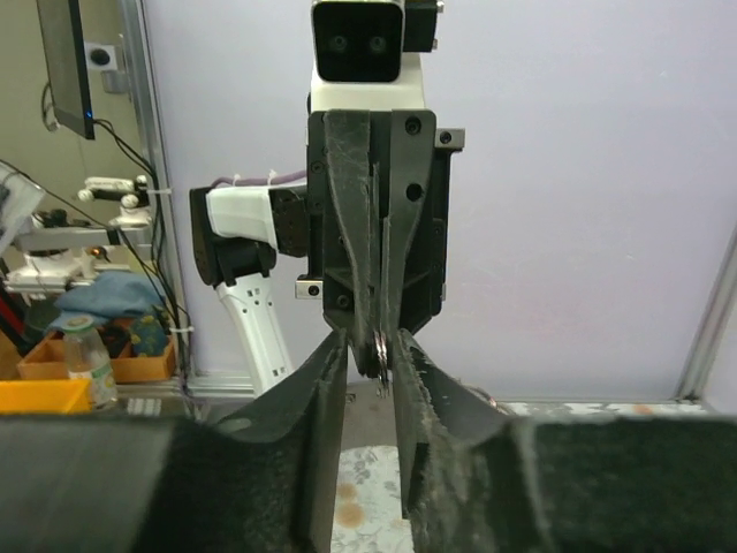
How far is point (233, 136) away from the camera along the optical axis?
72.4 cm

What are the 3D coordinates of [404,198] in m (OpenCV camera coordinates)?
(0.014, -0.036, 0.195)

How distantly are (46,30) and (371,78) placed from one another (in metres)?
0.655

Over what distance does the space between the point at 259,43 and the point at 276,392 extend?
708 millimetres

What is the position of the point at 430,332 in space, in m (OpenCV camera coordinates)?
(0.112, 0.099, 0.880)

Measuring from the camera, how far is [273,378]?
0.560 meters

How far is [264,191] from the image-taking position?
40.0cm

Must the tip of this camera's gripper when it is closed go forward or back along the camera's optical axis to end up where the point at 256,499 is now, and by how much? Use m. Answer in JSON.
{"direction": "back", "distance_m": 0.099}

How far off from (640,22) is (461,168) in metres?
0.335

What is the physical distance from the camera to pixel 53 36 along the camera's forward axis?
23.52 inches

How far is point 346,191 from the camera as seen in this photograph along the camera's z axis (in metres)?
0.196

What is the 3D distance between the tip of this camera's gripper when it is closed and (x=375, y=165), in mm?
88

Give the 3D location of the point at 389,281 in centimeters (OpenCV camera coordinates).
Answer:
(0.6, 0.0, 17.1)

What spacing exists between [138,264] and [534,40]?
74.3cm

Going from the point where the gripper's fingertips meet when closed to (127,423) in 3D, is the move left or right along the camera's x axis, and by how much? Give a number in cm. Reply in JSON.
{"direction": "left", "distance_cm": 1.8}

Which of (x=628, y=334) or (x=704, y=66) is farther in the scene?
(x=628, y=334)

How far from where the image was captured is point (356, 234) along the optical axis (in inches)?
7.25

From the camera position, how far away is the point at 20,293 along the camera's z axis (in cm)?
129.5

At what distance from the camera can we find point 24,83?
6.468 feet

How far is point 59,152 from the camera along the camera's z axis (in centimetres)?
208.4

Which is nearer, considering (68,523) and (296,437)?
(68,523)

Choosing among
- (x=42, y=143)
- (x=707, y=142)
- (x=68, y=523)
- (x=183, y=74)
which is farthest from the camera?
(x=42, y=143)

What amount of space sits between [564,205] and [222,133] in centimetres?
58.8

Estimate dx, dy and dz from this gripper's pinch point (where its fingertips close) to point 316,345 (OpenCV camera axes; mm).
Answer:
(-111, 106, 741)

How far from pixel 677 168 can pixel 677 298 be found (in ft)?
0.826

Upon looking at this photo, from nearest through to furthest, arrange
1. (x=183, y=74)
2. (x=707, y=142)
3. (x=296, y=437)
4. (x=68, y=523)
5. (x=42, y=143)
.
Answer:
1. (x=68, y=523)
2. (x=296, y=437)
3. (x=183, y=74)
4. (x=707, y=142)
5. (x=42, y=143)
